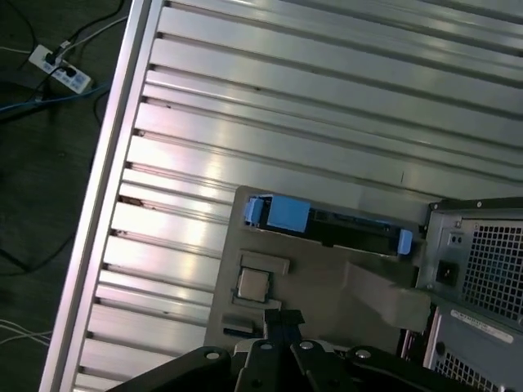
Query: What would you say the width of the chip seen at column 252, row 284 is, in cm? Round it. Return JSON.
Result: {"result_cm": 3}
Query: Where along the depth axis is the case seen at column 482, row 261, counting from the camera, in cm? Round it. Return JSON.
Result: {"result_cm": 30}
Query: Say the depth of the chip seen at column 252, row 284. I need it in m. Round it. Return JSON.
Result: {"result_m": 0.36}
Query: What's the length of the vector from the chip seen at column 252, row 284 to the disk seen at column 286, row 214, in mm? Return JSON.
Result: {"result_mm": 164}
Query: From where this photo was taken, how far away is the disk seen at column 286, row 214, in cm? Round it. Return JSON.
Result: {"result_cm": 22}
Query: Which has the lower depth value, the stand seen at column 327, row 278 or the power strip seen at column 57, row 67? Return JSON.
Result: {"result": "stand"}
